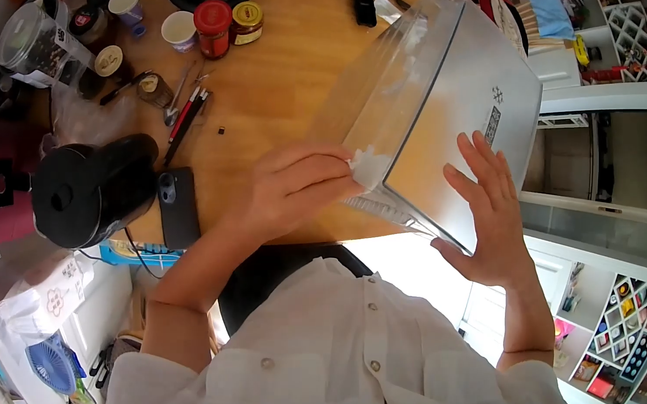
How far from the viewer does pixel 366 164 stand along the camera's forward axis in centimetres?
21.8

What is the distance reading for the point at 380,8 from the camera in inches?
22.86

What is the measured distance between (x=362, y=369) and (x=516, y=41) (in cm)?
221.5

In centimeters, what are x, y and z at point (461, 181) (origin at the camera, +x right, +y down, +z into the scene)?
(12.6, -1.7, 22.0)

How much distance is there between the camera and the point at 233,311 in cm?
48.5

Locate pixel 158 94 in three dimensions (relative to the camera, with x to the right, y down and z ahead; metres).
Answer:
(-0.293, -0.190, 0.384)

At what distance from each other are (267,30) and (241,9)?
11.2cm

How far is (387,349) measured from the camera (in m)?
0.221

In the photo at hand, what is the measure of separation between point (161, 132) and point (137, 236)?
224 mm

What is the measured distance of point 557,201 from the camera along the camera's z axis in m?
1.684

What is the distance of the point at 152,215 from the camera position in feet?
1.528

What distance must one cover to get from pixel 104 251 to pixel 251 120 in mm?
640

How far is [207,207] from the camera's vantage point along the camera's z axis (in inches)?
20.37

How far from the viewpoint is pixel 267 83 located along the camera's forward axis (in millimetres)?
510

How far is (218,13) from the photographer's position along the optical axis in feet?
1.064

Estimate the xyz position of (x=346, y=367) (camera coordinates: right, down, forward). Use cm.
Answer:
(2.1, 14.2, 19.7)

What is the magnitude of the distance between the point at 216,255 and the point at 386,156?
0.649 ft
